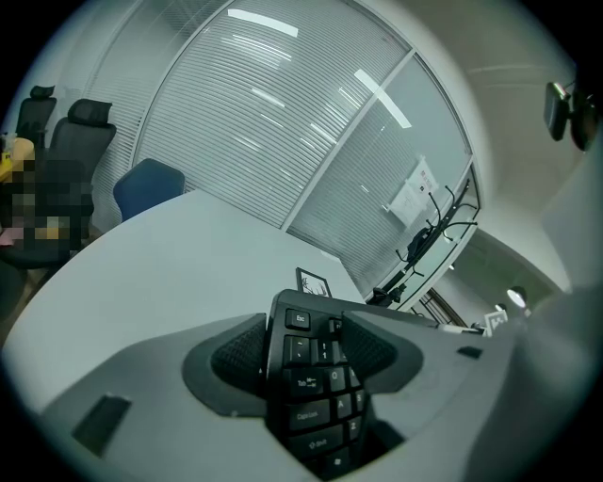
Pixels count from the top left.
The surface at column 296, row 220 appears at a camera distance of 85 centimeters.
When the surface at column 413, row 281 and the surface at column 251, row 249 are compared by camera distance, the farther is the surface at column 413, row 281.
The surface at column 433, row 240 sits 72 centimeters from the camera.
